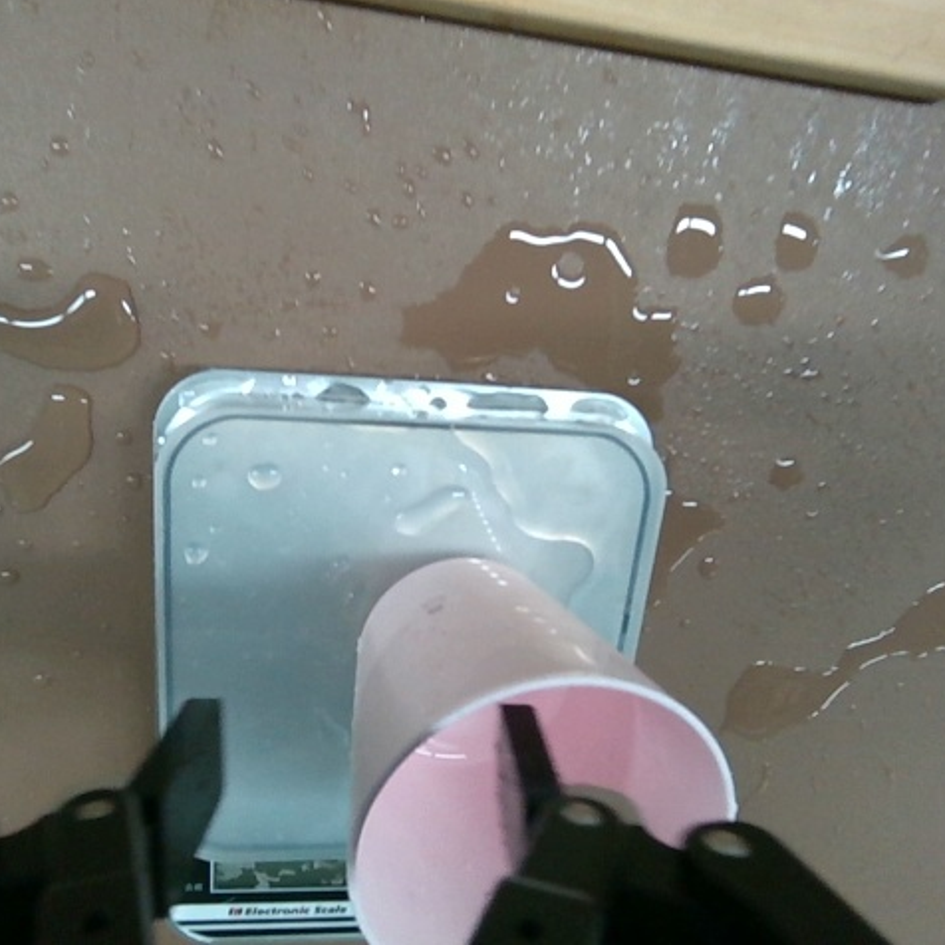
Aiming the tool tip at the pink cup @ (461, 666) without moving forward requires 0.8 in to the right and 1.0 in up.
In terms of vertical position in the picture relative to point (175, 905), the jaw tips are further up.
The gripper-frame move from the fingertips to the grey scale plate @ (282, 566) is 0.9 in to the left, 1.3 in up and 1.9 in forward.
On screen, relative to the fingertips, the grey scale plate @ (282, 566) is higher.
